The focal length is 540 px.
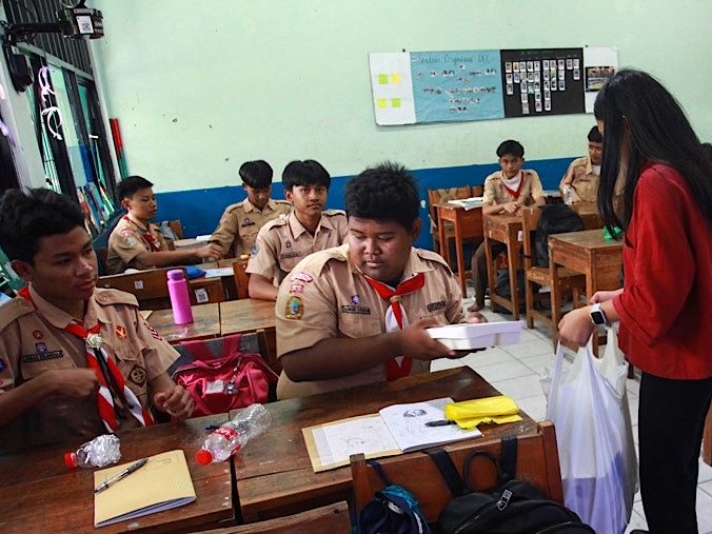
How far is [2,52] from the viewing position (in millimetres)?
2408

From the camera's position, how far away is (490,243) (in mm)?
4431

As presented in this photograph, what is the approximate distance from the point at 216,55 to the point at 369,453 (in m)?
5.04

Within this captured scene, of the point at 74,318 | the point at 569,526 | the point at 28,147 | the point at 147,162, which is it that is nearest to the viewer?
the point at 569,526

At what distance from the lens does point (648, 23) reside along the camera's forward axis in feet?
21.0

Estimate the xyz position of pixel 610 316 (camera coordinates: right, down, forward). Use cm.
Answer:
(68, 13, 150)

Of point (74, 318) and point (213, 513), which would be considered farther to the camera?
point (74, 318)

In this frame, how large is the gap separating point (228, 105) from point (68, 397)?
4.55 m

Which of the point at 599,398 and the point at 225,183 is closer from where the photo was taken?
the point at 599,398

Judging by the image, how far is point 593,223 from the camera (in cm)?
390

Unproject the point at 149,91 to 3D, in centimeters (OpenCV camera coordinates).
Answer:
(-202, -172, 513)

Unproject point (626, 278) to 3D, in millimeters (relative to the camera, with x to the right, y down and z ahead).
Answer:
(705, 31, 1477)

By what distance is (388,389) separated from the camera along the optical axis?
1.39 meters

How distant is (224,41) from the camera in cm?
523

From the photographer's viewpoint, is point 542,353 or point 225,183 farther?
point 225,183

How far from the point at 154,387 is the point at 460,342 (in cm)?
87

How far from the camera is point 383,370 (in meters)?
1.55

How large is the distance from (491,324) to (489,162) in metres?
5.21

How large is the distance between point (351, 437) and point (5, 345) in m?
0.85

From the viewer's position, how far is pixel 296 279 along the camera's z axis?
58.8 inches

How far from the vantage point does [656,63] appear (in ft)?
21.4

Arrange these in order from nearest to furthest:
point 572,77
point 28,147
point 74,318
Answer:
1. point 74,318
2. point 28,147
3. point 572,77

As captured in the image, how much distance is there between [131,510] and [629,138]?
140 centimetres
